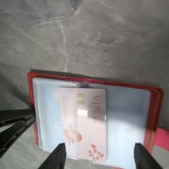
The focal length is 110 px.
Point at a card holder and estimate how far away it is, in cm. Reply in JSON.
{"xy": [157, 101], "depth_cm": 11.1}
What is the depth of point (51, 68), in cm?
13.3
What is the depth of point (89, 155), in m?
0.142
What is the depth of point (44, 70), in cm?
13.6
